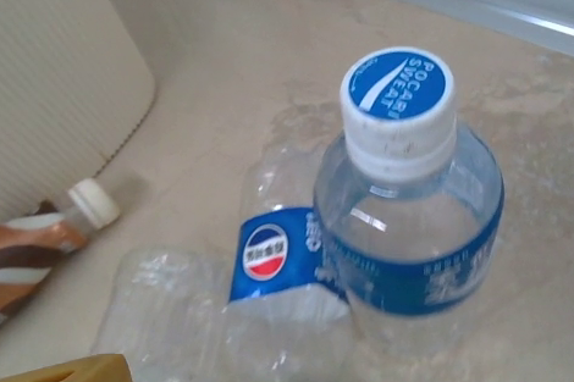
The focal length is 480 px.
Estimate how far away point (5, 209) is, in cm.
30.2
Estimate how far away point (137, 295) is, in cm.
22.8
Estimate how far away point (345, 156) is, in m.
0.151
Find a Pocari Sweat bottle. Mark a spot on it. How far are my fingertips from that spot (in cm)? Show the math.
Where the fingertips would meet: at (351, 377), depth ≈ 9.4 cm
Pocari Sweat bottle: at (406, 208), depth ≈ 14.0 cm
Ahead = object depth − fingertip depth = 14.0 − 9.4 = 4.6 cm
Right of the fingertips ≈ 1.6 cm
Down from the fingertips ≈ -3.3 cm
Distance = √(ahead² + right² + down²) = √(4.6² + 1.6² + (-3.3)²) = 5.9 cm
